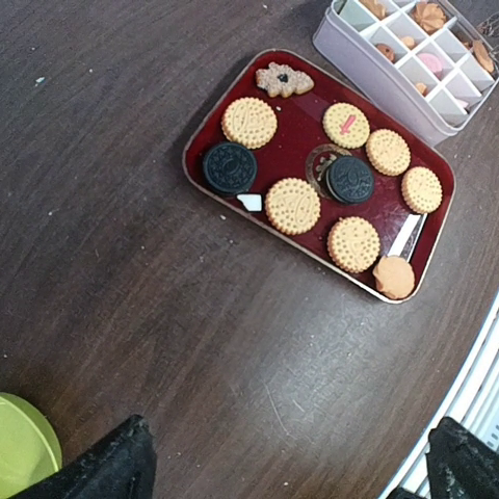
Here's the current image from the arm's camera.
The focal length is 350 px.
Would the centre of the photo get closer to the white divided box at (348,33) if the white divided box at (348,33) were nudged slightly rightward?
No
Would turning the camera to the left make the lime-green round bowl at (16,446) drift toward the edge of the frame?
No
